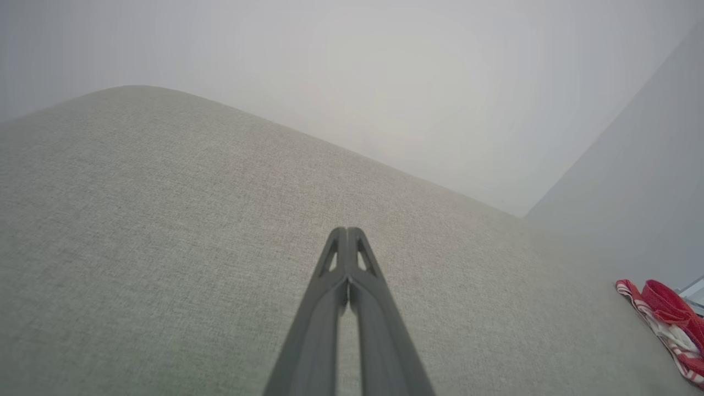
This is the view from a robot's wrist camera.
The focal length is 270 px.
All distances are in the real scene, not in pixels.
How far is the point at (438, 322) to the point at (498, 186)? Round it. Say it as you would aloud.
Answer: sixty-four centimetres
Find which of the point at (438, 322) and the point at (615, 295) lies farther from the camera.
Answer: the point at (615, 295)
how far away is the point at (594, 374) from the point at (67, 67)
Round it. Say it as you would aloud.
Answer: one hundred six centimetres
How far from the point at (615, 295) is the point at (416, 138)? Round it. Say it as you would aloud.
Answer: forty-eight centimetres
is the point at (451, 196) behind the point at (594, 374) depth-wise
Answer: yes
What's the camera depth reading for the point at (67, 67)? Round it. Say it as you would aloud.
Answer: fifty-nine centimetres
